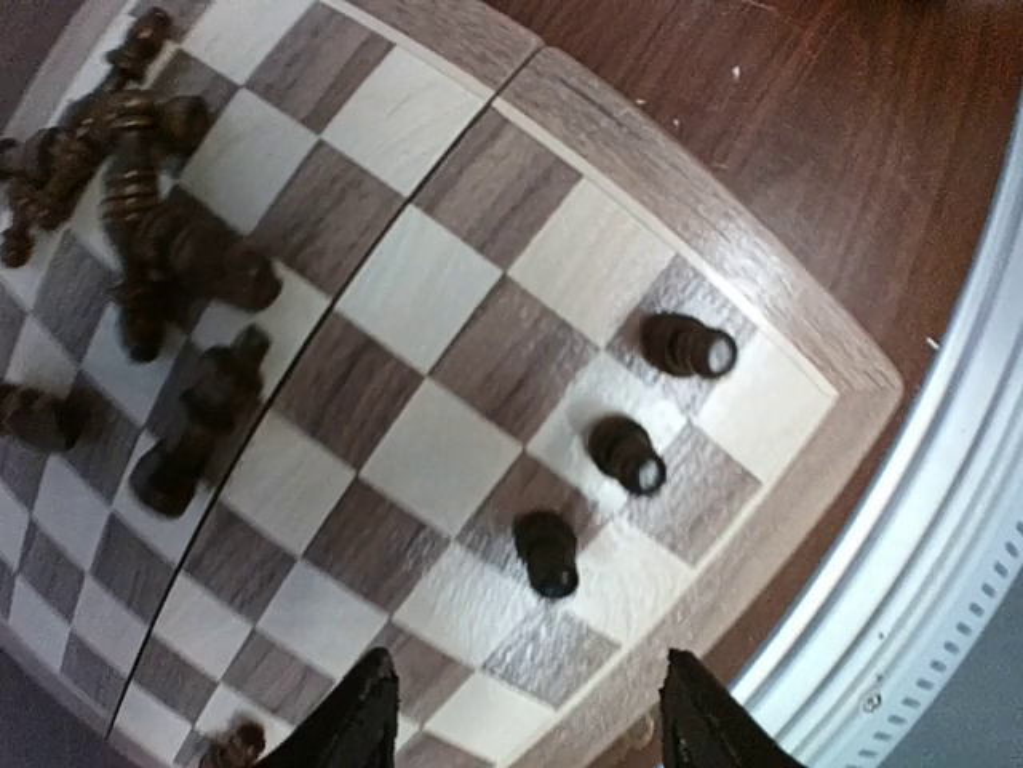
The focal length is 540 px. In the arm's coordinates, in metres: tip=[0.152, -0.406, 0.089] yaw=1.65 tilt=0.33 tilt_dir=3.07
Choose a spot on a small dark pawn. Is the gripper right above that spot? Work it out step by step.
Small dark pawn: pixel (545, 540)
Spot straight below the gripper: (523, 583)
Gap right in the image ≈ 0.004 m
Gap up in the image ≈ 0.017 m
Image right, in the arm's axes = (cos(yaw), sin(yaw)) = (cos(1.65), sin(1.65)) = (-0.079, 0.997)
Image up, in the arm's axes = (-sin(yaw), cos(yaw)) = (-0.997, -0.079)
Move = gap right × image right + gap up × image up = 0.004 × (-0.079, 0.997) + 0.017 × (-0.997, -0.079) = (-0.017, 0.003) m
New position = tip + move = (0.152, -0.406) + (-0.017, 0.003) = (0.135, -0.403) m
Length of the move = √((-0.017)² + 0.003²) = 0.017 m
Lined up (within 0.02 m)? 0.017 < 0.02, so yes
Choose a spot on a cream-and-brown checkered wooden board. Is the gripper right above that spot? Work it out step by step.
Cream-and-brown checkered wooden board: pixel (473, 256)
Spot straight below the gripper: (523, 583)
Gap right in the image ≈ -0.011 m
Gap up in the image ≈ 0.083 m
Image right, in the arm's axes = (cos(yaw), sin(yaw)) = (cos(1.65), sin(1.65)) = (-0.079, 0.997)
Image up, in the arm's axes = (-sin(yaw), cos(yaw)) = (-0.997, -0.079)
Move = gap right × image right + gap up × image up = -0.011 × (-0.079, 0.997) + 0.083 × (-0.997, -0.079) = (-0.082, -0.018) m
New position = tip + move = (0.152, -0.406) + (-0.082, -0.018) = (0.070, -0.424) m
Length of the move = √((-0.082)² + (-0.018)²) = 0.084 m
Lined up (within 0.02 m)? 0.084 ≥ 0.02, so no
